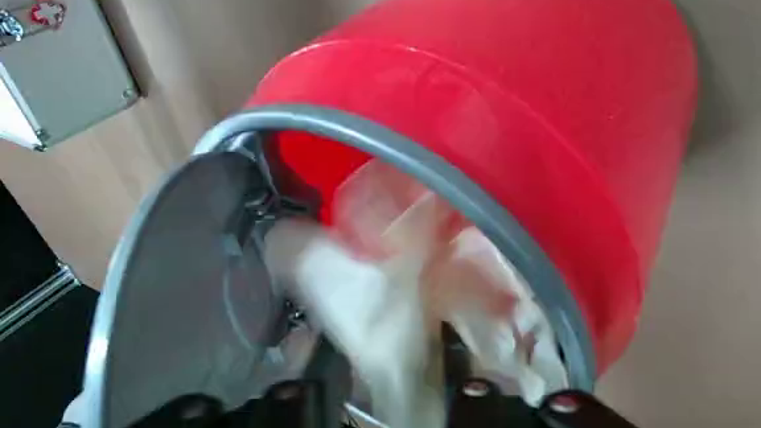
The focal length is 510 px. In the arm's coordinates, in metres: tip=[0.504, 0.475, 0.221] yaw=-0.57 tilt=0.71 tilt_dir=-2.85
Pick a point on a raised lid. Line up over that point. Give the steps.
Raised lid: pixel (172, 295)
Where the gripper would land: (396, 343)
Offset right in the image ≈ -0.057 m
Offset up in the image ≈ 0.020 m
Image right, in the arm's axes = (cos(yaw), sin(yaw)) = (cos(-0.57), sin(-0.57)) = (0.842, -0.540)
Image up, in the arm's axes = (-sin(yaw), cos(yaw)) = (0.540, 0.842)
Move = offset right × image right + offset up × image up = -0.057 × (0.842, -0.540) + 0.020 × (0.540, 0.842) = (-0.037, 0.048) m
Goal = tip + move = (0.504, 0.475) + (-0.037, 0.048) = (0.467, 0.523) m
Distance to move = √((-0.037)² + 0.048²) = 0.061 m
Lined up already (within 0.02 m)? 0.061 ≥ 0.02, so no
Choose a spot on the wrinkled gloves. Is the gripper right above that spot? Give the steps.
Wrinkled gloves: pixel (382, 295)
Where the gripper would land: (396, 343)
Offset right in the image ≈ -0.006 m
Offset up in the image ≈ 0.016 m
Image right, in the arm's axes = (cos(yaw), sin(yaw)) = (cos(-0.57), sin(-0.57)) = (0.842, -0.540)
Image up, in the arm's axes = (-sin(yaw), cos(yaw)) = (0.540, 0.842)
Move = offset right × image right + offset up × image up = -0.006 × (0.842, -0.540) + 0.016 × (0.540, 0.842) = (0.004, 0.017) m
Goal = tip + move = (0.504, 0.475) + (0.004, 0.017) = (0.508, 0.492) m
Distance to move = √(0.004² + 0.017²) = 0.017 m
Lined up (within 0.02 m)? 0.017 < 0.02, so yes
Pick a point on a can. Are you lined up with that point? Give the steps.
Can: pixel (554, 83)
Where the gripper would land: (396, 343)
Offset right in the image ≈ 0.018 m
Offset up in the image ≈ 0.060 m
Image right, in the arm's axes = (cos(yaw), sin(yaw)) = (cos(-0.57), sin(-0.57)) = (0.842, -0.540)
Image up, in the arm's axes = (-sin(yaw), cos(yaw)) = (0.540, 0.842)
Move = offset right × image right + offset up × image up = 0.018 × (0.842, -0.540) + 0.060 × (0.540, 0.842) = (0.048, 0.041) m
Goal = tip + move = (0.504, 0.475) + (0.048, 0.041) = (0.552, 0.516) m
Distance to move = √(0.048² + 0.041²) = 0.063 m
Lined up (within 0.02 m)? 0.063 ≥ 0.02, so no
